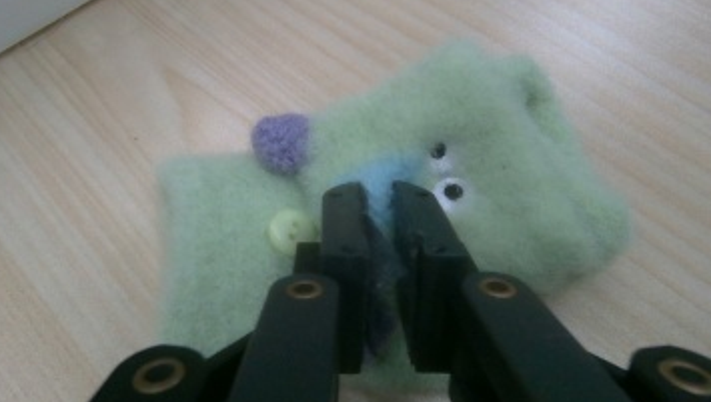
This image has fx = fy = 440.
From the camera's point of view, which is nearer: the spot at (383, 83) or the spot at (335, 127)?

the spot at (335, 127)

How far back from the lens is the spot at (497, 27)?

157 millimeters

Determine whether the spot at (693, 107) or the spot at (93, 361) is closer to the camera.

the spot at (93, 361)

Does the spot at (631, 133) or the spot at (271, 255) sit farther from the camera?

the spot at (631, 133)

